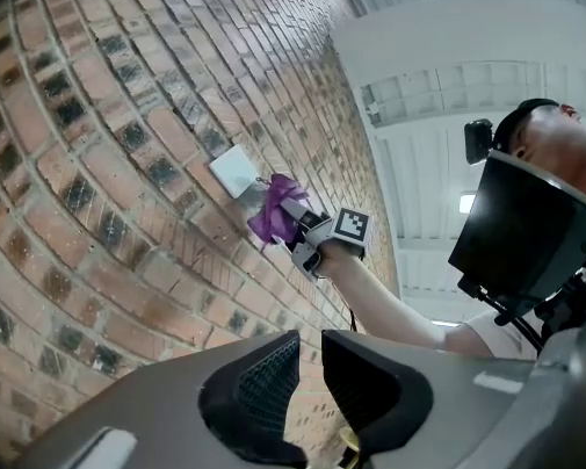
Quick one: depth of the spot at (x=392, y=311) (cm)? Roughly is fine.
24cm

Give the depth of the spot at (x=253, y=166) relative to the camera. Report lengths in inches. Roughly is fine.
16in

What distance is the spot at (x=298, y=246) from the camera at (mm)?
323mm

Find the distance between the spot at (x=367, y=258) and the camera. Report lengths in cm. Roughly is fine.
103cm

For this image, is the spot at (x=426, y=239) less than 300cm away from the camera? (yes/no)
yes

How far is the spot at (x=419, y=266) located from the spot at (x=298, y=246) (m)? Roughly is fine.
2.64m

